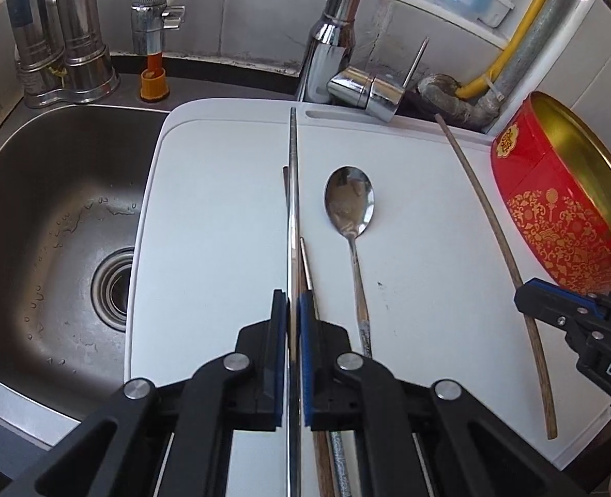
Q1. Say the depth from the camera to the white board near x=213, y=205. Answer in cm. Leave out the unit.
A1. 20.6

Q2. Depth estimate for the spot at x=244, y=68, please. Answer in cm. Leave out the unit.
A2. 36.9

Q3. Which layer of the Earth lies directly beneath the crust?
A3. The mantle

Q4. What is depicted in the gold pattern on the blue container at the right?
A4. The container with the gold pattern is red on the outside, not blue.

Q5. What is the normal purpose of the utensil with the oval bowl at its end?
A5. It is a spoon, which is normally used for eating, stirring or serving food.

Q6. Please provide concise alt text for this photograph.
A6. A black gripper reaches over a white board holding a spoon and slender sticks beside a metal sink.

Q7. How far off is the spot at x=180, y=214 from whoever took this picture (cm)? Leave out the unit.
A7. 19.7

